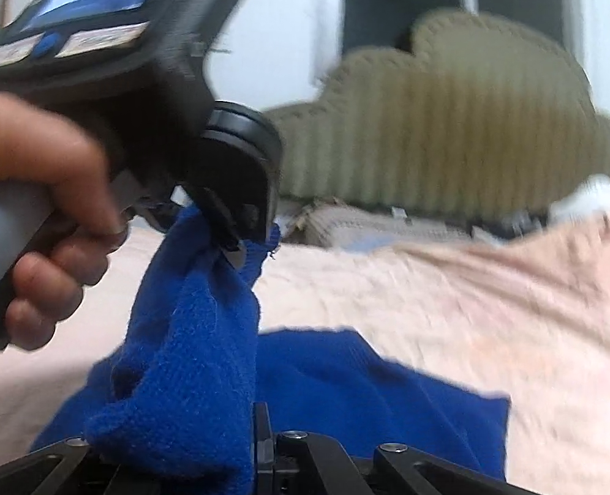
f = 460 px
Prompt: I want to know how far the spot at (397,62) is from the camera. I need it in centimetres.
Response: 145.7 cm

Prompt: If I'm looking through this camera, how far away is the spot at (408,374), in centimetres?
Response: 33.4 cm

Prompt: Find the distance between the spot at (569,210) and the camera. I need it in centimetres.
Response: 80.6 cm

Prompt: Which sits in front relative to the camera, the spot at (408,401) or the spot at (432,438)?
Response: The spot at (432,438)

Prompt: How far from the spot at (408,401) is the spot at (408,374), in centimetres?
Response: 4.5 cm

